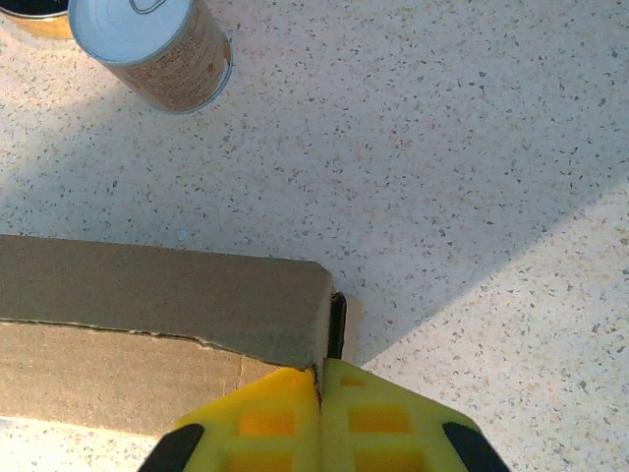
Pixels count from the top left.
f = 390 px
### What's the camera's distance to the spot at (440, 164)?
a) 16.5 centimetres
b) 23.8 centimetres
b)

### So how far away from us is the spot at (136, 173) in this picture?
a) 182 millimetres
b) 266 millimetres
b)

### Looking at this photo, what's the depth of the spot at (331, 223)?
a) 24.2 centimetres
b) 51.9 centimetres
a)

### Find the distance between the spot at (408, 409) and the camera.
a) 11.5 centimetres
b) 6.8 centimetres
b)

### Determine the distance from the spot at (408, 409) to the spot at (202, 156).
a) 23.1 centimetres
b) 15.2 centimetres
a)

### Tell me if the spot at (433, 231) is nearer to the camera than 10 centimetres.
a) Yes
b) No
b)

